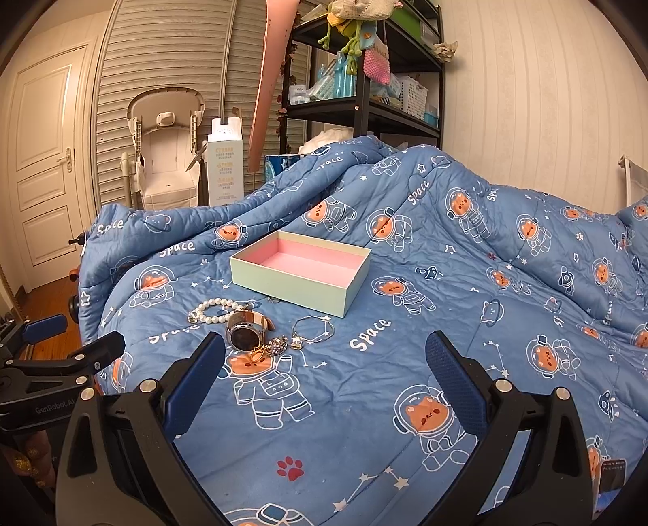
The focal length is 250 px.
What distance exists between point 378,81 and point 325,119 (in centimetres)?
40.7

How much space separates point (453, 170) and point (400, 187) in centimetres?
15.1

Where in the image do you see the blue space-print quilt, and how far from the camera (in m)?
[446,324], 0.327 m

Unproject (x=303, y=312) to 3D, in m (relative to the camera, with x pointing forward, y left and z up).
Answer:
(0.348, 0.029, -0.074)

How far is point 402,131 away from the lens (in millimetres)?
1234

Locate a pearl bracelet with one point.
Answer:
(214,310)

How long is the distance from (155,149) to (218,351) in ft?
5.05

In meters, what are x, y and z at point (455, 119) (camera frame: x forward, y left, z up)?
(1.142, -0.774, 0.835)

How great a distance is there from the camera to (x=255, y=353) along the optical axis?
267mm

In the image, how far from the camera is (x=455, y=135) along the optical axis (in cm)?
118.1

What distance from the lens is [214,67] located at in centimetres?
114.9

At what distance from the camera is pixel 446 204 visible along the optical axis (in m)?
0.51

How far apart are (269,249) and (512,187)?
660 millimetres

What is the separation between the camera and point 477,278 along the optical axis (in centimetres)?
44.3

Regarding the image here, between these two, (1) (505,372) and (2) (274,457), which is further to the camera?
(1) (505,372)

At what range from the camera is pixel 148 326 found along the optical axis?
0.26 metres

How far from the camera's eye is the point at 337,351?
282 millimetres

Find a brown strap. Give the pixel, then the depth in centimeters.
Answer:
(249, 316), 32.0 centimeters

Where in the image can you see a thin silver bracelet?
(314, 330)

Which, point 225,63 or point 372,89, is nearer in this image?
point 372,89
